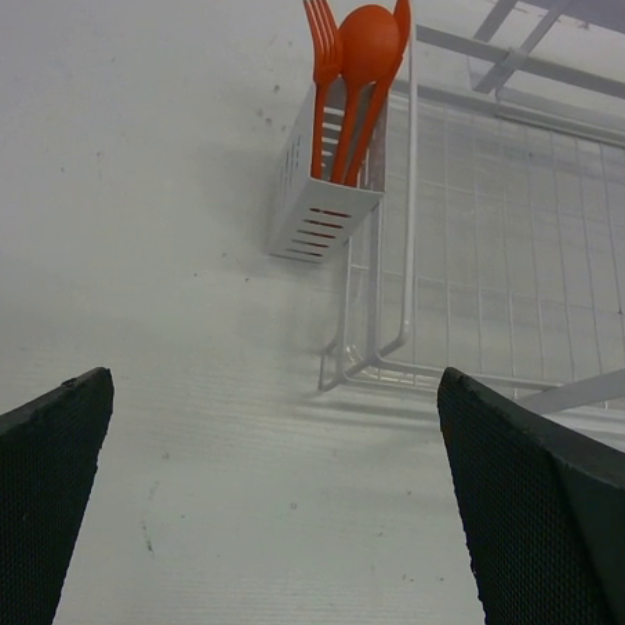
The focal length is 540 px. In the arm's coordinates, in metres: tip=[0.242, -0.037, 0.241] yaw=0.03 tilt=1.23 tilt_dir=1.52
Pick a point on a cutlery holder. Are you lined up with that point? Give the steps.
Cutlery holder: pixel (319, 213)
Where the gripper would land if it went straight down: (201, 478)
Offset right in the picture: about 0.058 m
Offset up in the picture: about 0.157 m
Picture right, in the arm's axes = (cos(yaw), sin(yaw)) = (cos(0.03), sin(0.03)) = (1.000, 0.030)
Picture up, in the arm's axes = (-sin(yaw), cos(yaw)) = (-0.030, 1.000)
Move = offset right * picture right + offset up * picture up = 0.058 * (1.000, 0.030) + 0.157 * (-0.030, 1.000) = (0.053, 0.159) m
Target = tip + move = (0.242, -0.037) + (0.053, 0.159) = (0.295, 0.122) m
Distance to move = sqrt(0.053^2 + 0.159^2) = 0.168 m
Lined up (within 0.02 m)? 0.168 >= 0.02, so no
